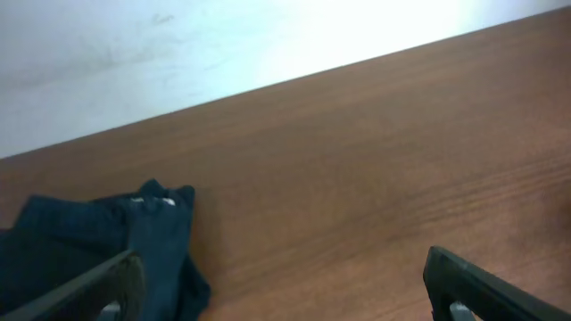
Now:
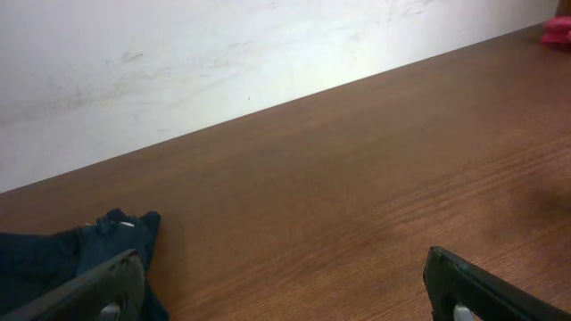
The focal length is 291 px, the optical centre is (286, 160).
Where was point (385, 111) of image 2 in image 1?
[420, 94]
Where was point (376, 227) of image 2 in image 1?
[405, 223]
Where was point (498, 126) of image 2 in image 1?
[539, 123]
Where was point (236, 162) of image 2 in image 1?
[266, 138]
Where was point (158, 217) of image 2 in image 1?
[192, 190]
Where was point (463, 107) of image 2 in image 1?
[503, 97]
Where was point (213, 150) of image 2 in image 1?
[242, 121]
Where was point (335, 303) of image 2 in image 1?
[363, 293]
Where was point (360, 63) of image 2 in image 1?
[398, 35]
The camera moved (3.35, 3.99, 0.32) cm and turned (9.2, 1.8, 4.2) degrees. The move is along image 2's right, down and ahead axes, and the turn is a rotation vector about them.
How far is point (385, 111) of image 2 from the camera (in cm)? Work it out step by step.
Match in image 1: (420, 94)
Lens distortion: small
Corrected for the turn = (420, 94) rotated by (-9.2, -1.8, -4.2) degrees = (403, 133)
Disparity in y = 133 − 111 = 22 px
Pixels from centre = 133 − 160 = -27 px
Depth = (focal length × move down − pixels from centre × move ahead) ÷ disparity = (291 × 3.99 − (-27) × 0.32) ÷ 22 = (1161.09 − (-8.64)) ÷ 22 = 1169.73 ÷ 22 = 53.2 cm
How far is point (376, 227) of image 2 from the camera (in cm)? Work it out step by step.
Match in image 1: (405, 223)
Lens distortion: small
Corrected for the turn = (405, 223) rotated by (-9.2, -1.8, -4.2) degrees = (406, 264)
Disparity in y = 264 − 227 = 37 px
Pixels from centre = 264 − 160 = 104 px
Depth = (focal length × move down − pixels from centre × move ahead) ÷ disparity = (291 × 3.99 − 104 × 0.32) ÷ 37 = (1161.09 − 33.28) ÷ 37 = 1127.81 ÷ 37 = 30.5 cm
